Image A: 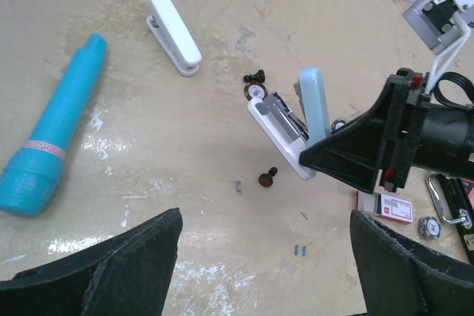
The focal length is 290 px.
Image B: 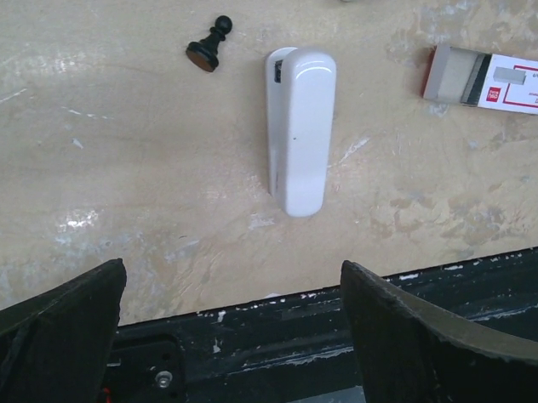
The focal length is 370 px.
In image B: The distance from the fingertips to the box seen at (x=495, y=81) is 24.6 centimeters.
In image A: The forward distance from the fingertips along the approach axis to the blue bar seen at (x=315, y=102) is 14.7 centimeters.
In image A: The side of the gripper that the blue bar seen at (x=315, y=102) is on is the right.
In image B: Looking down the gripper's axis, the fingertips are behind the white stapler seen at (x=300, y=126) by 9.2 centimeters.
